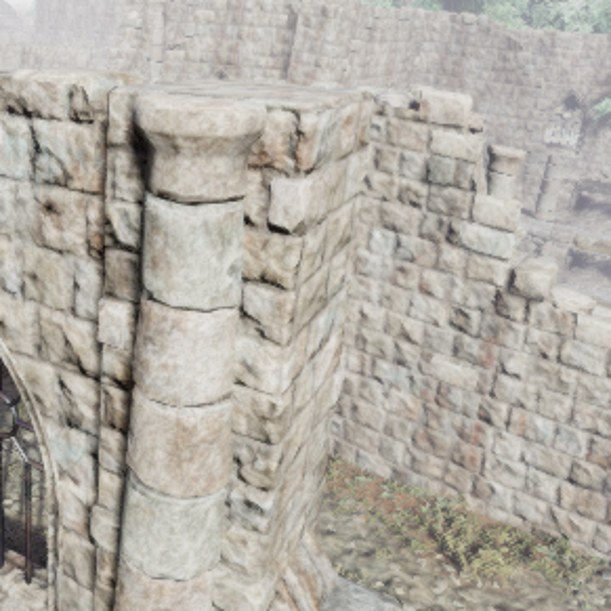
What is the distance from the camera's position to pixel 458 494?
11574mm

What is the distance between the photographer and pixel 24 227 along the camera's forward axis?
464cm

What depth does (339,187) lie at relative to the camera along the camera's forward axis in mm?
4216

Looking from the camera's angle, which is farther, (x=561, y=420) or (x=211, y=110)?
(x=561, y=420)

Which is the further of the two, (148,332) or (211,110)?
(148,332)

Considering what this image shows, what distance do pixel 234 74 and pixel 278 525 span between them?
62.1 ft

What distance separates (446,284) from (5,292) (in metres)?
7.09

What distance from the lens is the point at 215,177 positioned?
11.5 ft

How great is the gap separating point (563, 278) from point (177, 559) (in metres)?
18.1

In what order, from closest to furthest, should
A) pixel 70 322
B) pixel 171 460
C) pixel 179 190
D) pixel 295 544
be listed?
pixel 179 190, pixel 171 460, pixel 70 322, pixel 295 544

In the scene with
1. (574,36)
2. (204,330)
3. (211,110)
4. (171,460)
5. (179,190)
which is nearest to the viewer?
(211,110)

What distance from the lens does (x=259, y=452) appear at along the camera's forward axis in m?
4.25

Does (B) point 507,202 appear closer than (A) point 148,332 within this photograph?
No

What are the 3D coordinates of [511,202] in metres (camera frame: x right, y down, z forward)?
(2.69, -1.47, 9.84)

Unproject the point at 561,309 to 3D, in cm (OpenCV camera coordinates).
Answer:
(332, -4, 1014)

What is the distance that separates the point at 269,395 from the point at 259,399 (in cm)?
8

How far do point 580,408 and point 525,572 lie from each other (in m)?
2.33

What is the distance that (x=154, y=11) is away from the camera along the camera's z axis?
26.2m

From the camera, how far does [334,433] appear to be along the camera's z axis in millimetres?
12125

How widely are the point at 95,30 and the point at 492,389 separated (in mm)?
51472

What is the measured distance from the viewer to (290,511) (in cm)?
494

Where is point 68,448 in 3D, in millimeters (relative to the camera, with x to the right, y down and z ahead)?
(-1868, 1113, 5196)

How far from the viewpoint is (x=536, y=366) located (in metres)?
10.5
